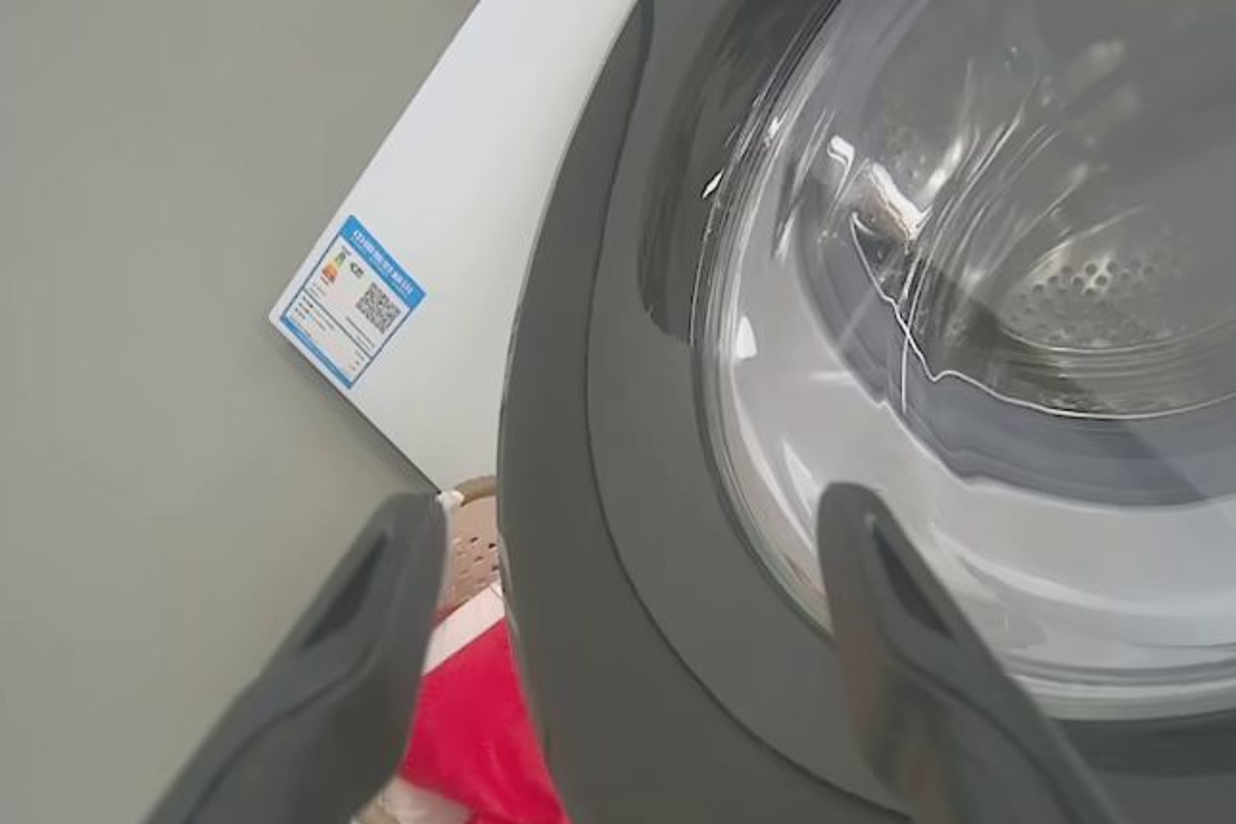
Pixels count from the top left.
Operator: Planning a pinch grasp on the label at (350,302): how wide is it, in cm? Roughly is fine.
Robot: 7 cm.
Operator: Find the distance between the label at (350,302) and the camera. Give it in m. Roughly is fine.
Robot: 0.58 m.
